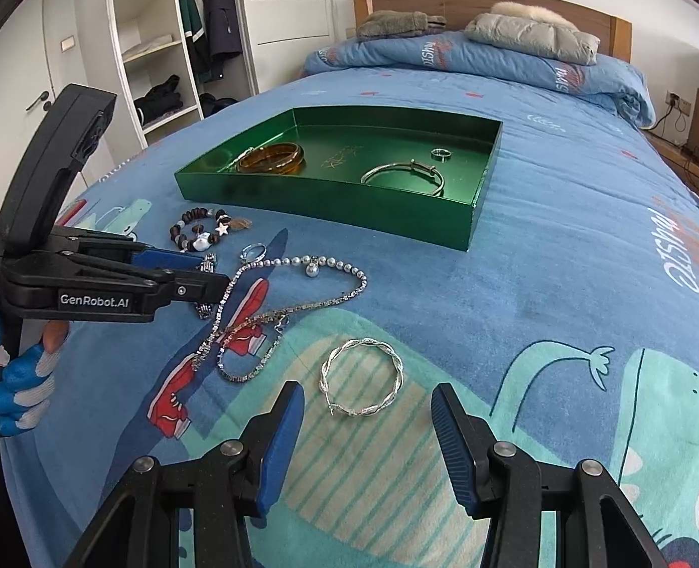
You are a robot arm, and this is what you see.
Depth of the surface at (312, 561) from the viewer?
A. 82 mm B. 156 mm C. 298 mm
A
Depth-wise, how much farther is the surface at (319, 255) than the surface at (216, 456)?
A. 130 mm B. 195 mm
A
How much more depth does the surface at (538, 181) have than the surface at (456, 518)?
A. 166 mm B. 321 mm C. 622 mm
A
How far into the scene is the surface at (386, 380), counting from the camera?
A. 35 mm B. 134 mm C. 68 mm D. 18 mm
B
